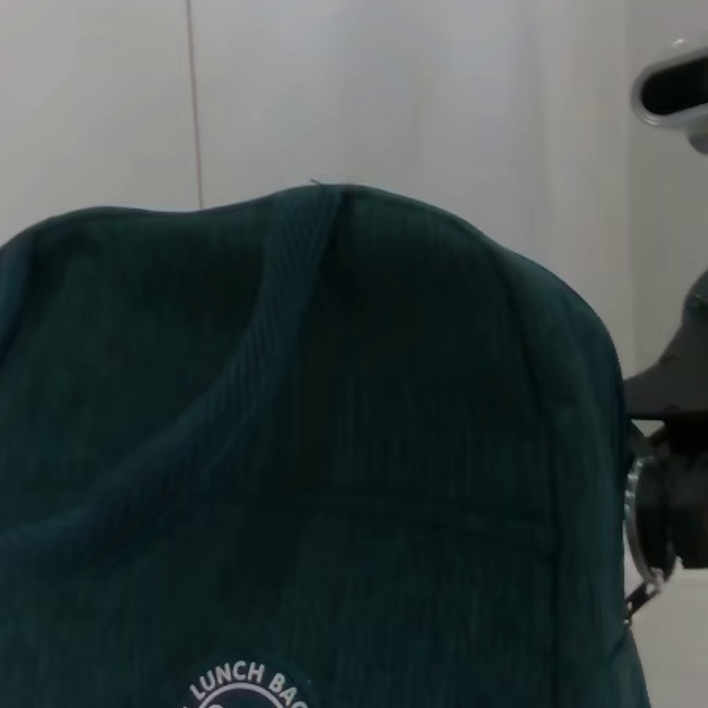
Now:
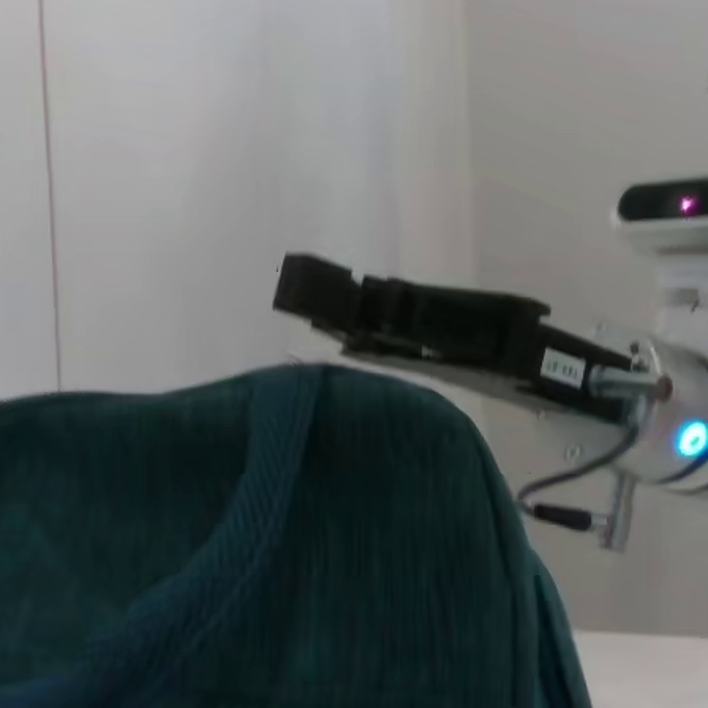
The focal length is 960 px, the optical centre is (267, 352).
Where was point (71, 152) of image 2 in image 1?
[211, 15]
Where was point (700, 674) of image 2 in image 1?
out of view
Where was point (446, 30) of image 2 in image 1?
out of view
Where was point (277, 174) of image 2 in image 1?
[414, 31]
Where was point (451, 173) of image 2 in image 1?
[604, 24]
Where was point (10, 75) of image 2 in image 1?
out of view
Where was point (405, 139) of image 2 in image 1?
out of view
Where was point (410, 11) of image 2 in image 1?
out of view
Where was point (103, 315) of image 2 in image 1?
[244, 175]
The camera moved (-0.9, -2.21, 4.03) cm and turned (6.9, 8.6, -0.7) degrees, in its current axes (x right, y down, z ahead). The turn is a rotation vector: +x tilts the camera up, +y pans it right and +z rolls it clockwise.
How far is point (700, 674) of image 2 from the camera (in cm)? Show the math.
In image 1: out of view, so can't triangulate
Depth by eye ≈ 65.4 cm
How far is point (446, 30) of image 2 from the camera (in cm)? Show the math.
In image 1: out of view, so can't triangulate
Depth by eye ≈ 157.3 cm
